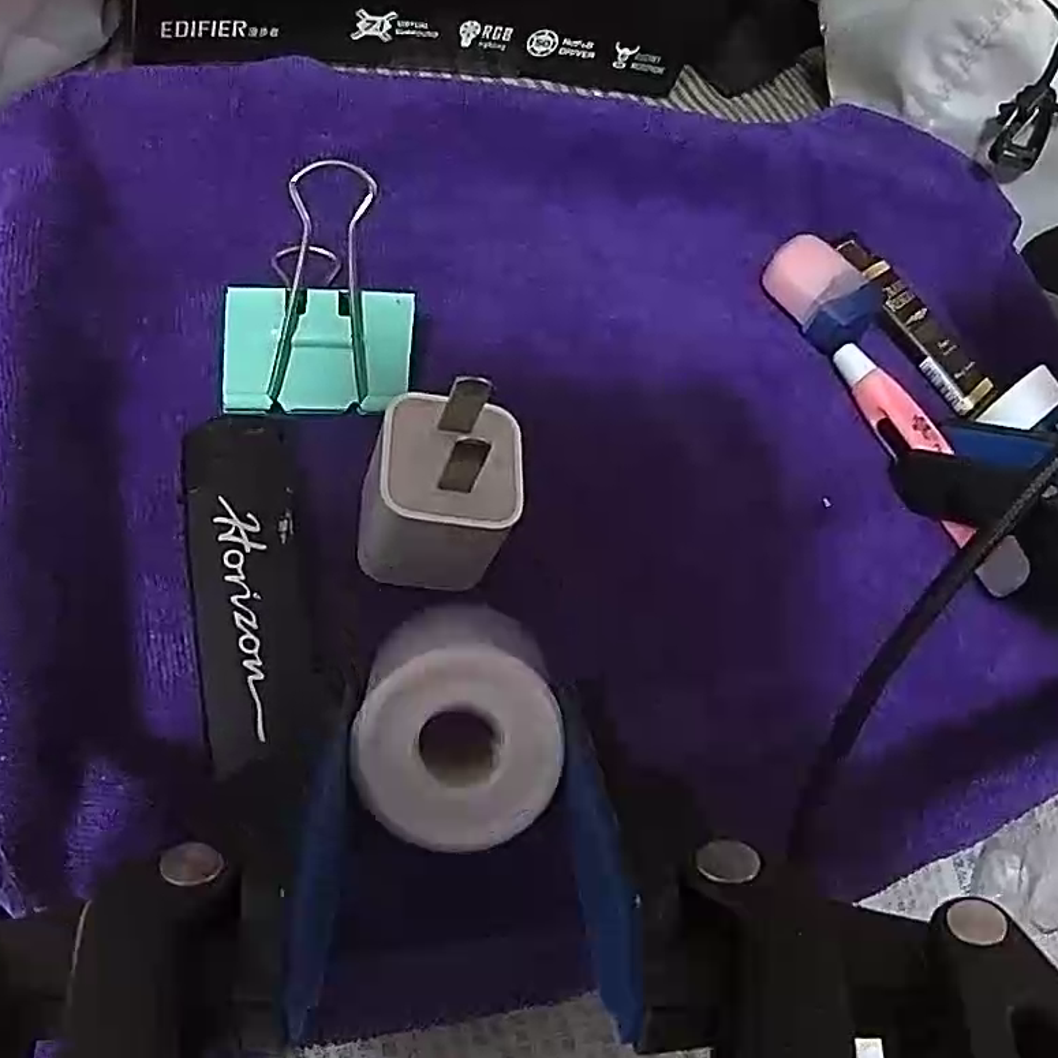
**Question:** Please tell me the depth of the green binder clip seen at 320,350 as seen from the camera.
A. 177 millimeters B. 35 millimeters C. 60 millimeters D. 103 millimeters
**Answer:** A

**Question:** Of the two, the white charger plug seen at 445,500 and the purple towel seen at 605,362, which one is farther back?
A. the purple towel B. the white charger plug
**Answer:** A

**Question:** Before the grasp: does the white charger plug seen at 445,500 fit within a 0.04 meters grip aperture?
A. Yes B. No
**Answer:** A

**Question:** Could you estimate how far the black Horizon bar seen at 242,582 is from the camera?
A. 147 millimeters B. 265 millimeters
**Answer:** A

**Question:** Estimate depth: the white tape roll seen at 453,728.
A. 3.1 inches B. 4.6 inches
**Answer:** B

